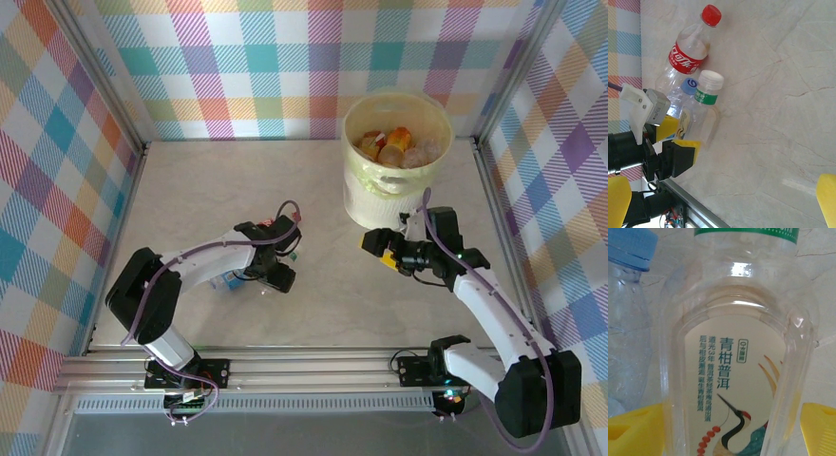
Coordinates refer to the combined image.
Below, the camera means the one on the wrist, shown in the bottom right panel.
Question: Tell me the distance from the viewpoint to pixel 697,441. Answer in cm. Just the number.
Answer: 7.0

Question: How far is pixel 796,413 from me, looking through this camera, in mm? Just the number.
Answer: 134

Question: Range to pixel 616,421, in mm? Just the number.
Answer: 73

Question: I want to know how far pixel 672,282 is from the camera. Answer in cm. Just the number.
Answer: 11.0

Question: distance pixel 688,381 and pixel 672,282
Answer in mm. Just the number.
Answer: 70

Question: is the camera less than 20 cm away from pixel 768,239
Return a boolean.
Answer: True

